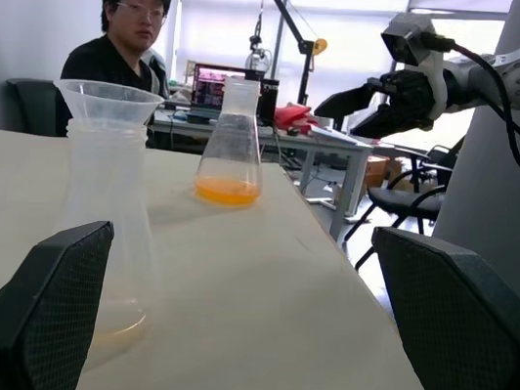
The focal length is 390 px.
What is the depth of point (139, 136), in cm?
19.6
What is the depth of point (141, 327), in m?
0.26
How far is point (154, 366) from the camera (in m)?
0.23
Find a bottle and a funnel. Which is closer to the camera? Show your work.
Bottle: pixel (228, 179), depth ≈ 51.2 cm
Funnel: pixel (91, 99), depth ≈ 17.7 cm
Compare the depths: 17.7 < 51.2
Closer: funnel
